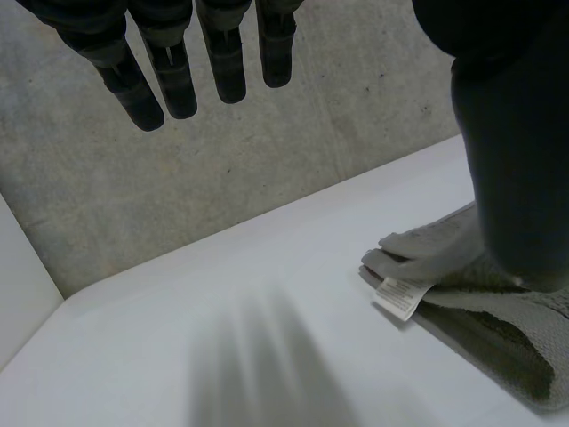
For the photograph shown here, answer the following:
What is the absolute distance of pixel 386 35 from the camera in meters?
0.70

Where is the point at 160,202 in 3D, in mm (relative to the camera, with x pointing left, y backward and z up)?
(232, -647, 26)

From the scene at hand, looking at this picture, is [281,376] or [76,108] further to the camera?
[76,108]

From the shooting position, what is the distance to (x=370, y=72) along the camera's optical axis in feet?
2.32

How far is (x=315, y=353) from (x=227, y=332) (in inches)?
3.84

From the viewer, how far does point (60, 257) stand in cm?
61.9

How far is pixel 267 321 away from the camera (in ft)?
1.06

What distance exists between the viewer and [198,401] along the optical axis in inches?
10.35

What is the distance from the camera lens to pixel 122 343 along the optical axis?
374 mm

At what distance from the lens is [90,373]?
346 mm

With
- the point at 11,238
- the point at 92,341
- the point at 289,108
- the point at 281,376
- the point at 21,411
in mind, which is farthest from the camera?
the point at 289,108

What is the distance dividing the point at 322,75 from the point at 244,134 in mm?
193

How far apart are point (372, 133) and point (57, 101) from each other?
22.95 inches

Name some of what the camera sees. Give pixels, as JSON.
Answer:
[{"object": "white label", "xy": [397, 297]}]

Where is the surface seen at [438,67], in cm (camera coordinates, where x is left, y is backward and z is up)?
(-33.2, -74.9, 32.3)

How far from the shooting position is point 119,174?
2.021 feet

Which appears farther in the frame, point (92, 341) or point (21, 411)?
point (92, 341)

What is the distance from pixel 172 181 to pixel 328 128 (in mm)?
325
